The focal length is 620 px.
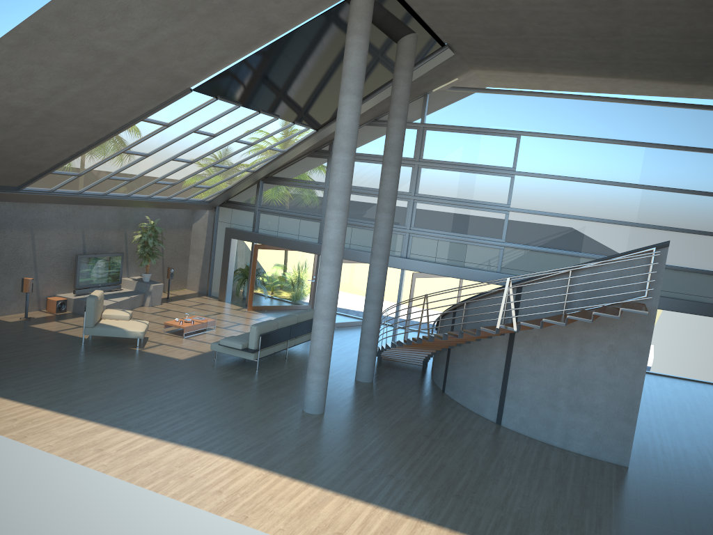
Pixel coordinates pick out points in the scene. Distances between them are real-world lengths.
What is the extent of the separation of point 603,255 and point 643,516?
7.81 m

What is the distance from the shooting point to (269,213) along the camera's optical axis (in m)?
18.2

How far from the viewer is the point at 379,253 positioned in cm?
1229

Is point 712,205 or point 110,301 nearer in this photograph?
point 712,205

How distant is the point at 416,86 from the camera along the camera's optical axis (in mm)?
14965

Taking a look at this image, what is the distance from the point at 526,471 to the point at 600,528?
1561 mm

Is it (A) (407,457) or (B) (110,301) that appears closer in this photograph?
(A) (407,457)

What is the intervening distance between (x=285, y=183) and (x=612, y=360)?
10.8 meters

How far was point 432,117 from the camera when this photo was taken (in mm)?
15783

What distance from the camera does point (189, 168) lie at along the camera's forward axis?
15143 mm

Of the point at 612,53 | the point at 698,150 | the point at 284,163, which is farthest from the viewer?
the point at 284,163

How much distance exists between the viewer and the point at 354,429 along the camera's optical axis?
9998mm

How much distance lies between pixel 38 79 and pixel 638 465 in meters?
11.0

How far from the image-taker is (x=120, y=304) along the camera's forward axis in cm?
1572

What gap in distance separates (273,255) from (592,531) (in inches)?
494

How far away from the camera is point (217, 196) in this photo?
18407 mm

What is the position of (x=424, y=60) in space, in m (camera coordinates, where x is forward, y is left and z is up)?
(13.38, -1.47, 4.47)

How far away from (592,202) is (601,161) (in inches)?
38.1

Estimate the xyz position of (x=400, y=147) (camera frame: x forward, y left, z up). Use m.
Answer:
(12.08, -0.85, 2.35)

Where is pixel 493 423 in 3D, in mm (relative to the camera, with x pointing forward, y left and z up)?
(11070, -2453, -2802)

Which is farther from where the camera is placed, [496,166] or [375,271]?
[496,166]

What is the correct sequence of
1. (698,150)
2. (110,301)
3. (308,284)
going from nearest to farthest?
1. (698,150)
2. (110,301)
3. (308,284)

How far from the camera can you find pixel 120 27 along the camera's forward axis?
27.8 feet
